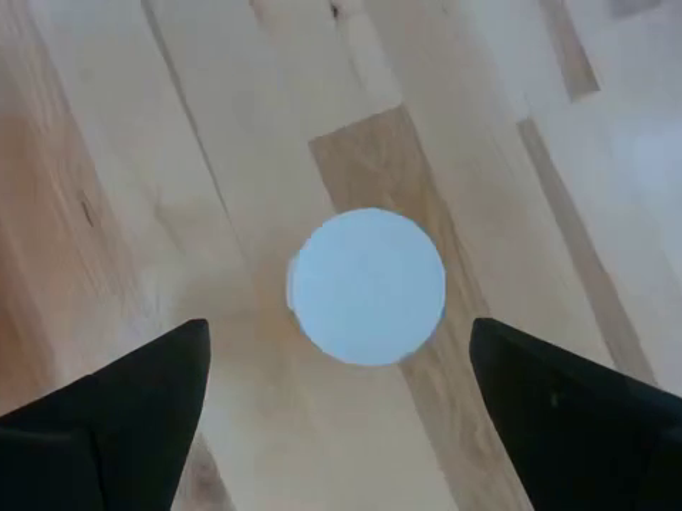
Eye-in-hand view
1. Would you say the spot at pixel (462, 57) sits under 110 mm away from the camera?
No.
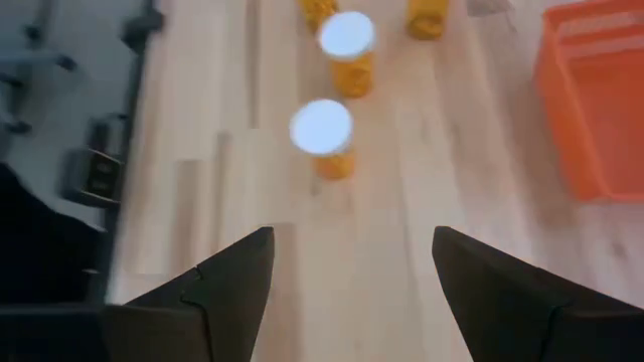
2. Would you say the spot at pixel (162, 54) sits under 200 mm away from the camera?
No.
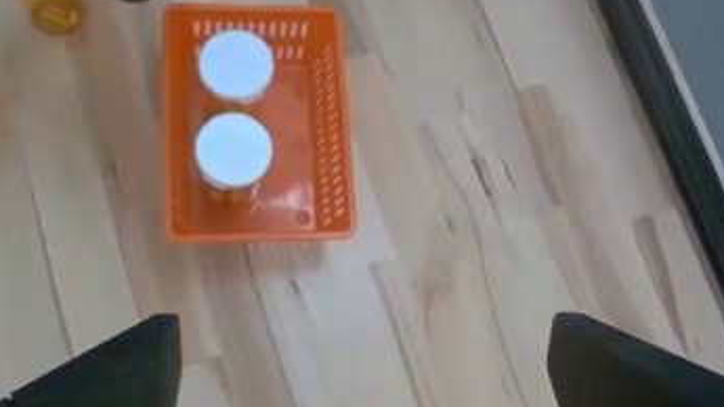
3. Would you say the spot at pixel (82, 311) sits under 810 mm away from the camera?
Yes.
